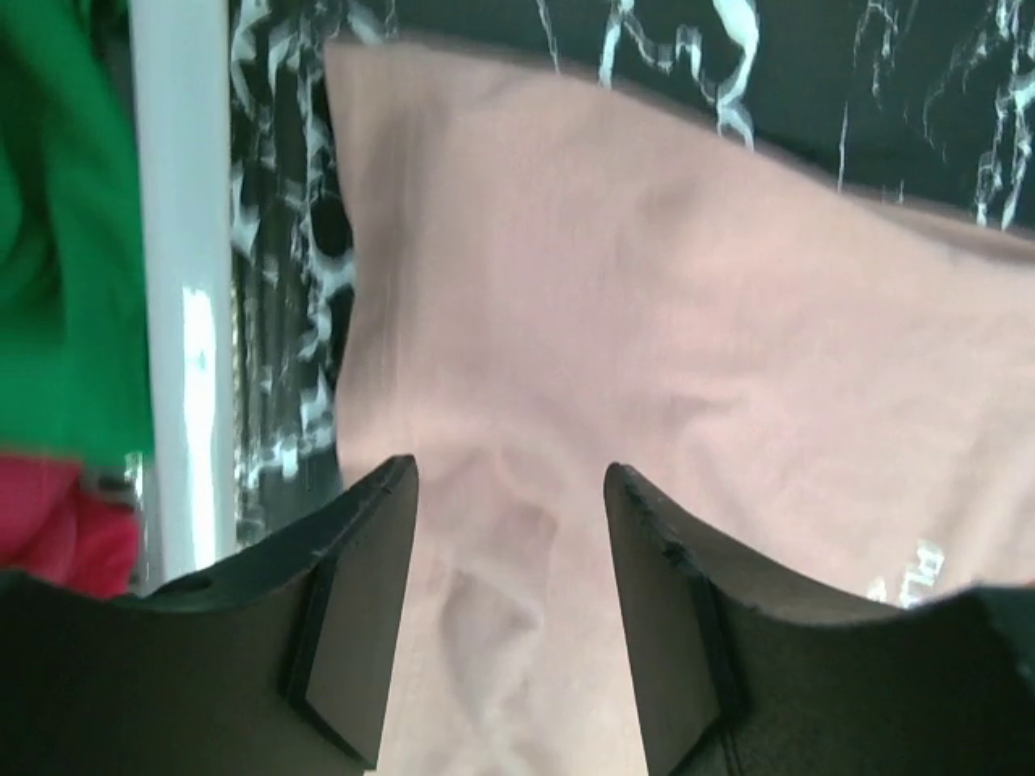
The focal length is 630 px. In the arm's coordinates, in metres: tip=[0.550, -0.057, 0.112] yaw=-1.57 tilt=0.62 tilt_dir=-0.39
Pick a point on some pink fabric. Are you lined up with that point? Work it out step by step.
Pink fabric: pixel (599, 283)
Spot straight below the gripper: (451, 376)
Gap right in the picture ≈ 0.056 m
Gap up in the picture ≈ 0.033 m
Picture right, in the arm's axes = (cos(yaw), sin(yaw)) = (cos(-1.57), sin(-1.57)) = (0.001, -1.000)
Picture up, in the arm's axes = (-sin(yaw), cos(yaw)) = (1.000, 0.001)
Move = gap right * picture right + gap up * picture up = 0.056 * (0.001, -1.000) + 0.033 * (1.000, 0.001) = (0.033, -0.056) m
Target = tip + move = (0.550, -0.057) + (0.033, -0.056) = (0.583, -0.113) m
Length of the move = sqrt(0.033^2 + (-0.056)^2) = 0.065 m
Lined up (within 0.02 m)? 0.065 >= 0.02, so no
